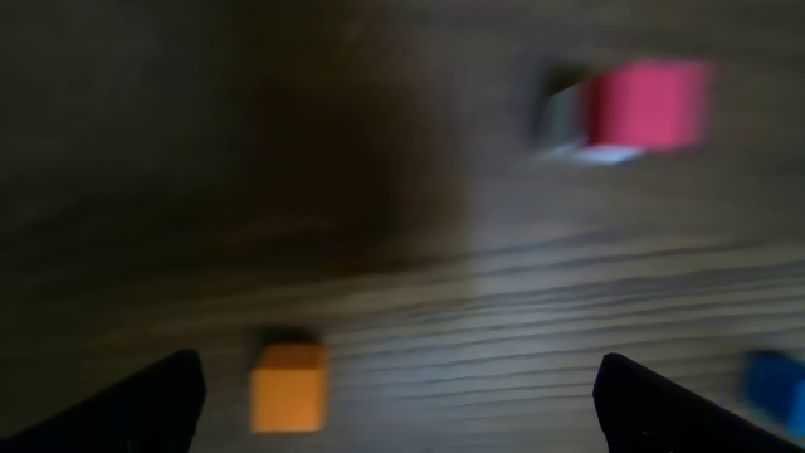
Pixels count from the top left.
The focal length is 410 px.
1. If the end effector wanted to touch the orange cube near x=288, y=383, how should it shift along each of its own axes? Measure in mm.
Measured from the fingertips in the gripper frame, the orange cube near x=288, y=383 lies 44 millimeters left, 51 millimeters down and 42 millimeters forward.
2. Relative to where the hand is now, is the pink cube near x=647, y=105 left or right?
Measured against the claw, the pink cube near x=647, y=105 lies right.
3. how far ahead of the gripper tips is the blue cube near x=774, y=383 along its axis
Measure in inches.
Measured along the approach axis, the fingertips are short of the blue cube near x=774, y=383 by 3.1 inches.
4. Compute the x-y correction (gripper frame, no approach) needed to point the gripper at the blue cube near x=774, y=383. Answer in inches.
Aligning the claw with the blue cube near x=774, y=383 in the end effector's frame takes 6.9 inches right and 3.0 inches down.
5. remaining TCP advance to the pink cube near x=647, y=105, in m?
Moving straight along its axis, the tool tip reaches the level of the pink cube near x=647, y=105 after 0.069 meters.
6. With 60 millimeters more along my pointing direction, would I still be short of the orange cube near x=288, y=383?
no
